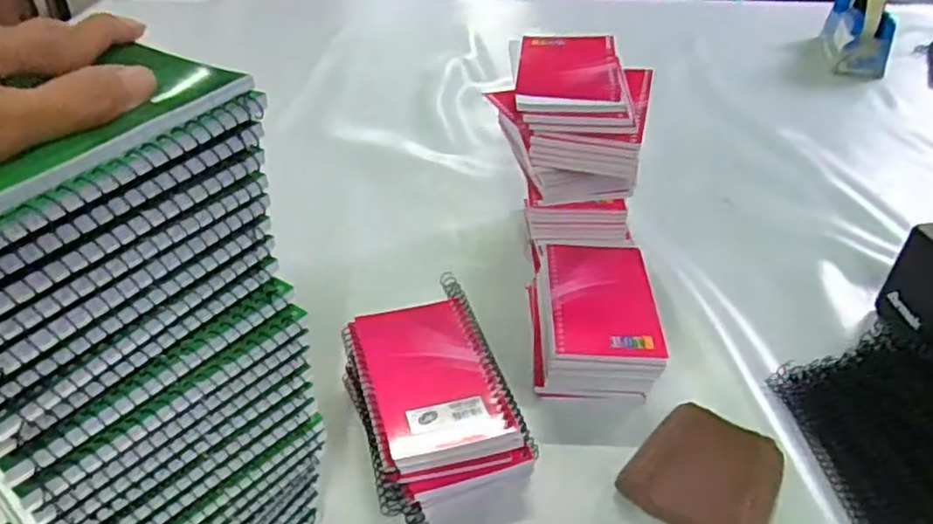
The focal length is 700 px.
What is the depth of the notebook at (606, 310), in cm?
53.7
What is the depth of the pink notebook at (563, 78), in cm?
56.7
